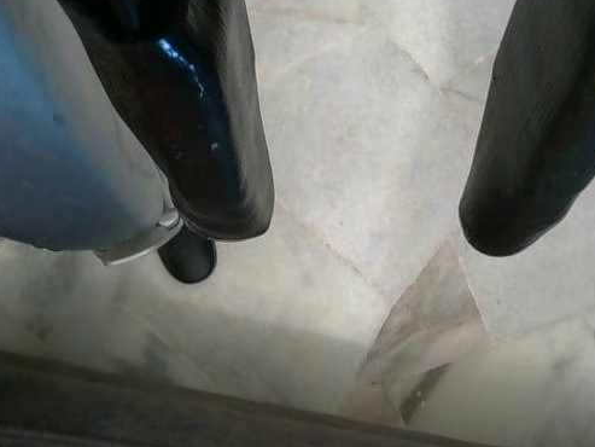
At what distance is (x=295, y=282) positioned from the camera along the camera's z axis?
0.643 metres

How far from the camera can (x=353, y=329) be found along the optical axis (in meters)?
0.652

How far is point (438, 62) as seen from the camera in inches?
26.43

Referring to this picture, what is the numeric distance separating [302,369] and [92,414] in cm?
36.8

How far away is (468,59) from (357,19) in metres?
0.170

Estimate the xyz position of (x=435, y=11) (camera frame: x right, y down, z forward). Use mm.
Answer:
(195, -300, 672)

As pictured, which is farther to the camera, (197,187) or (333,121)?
(333,121)

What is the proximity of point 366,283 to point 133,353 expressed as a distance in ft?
1.045

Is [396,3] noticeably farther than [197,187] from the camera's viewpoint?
Yes

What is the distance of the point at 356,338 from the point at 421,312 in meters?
0.101

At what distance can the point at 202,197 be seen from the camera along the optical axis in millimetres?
73

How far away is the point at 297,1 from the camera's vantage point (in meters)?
0.650

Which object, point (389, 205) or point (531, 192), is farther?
point (389, 205)

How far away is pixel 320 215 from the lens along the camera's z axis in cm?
64.8

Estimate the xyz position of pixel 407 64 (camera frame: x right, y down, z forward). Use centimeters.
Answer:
(15.4, -22.2, 66.6)

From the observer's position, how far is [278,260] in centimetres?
64.1

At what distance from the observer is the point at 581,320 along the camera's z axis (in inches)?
27.30

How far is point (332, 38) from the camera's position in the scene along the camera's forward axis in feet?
2.145

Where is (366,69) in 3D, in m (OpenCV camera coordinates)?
(0.095, -0.211, 0.658)

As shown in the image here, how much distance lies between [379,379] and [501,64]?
0.631 metres

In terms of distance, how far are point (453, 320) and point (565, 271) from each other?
0.635 ft
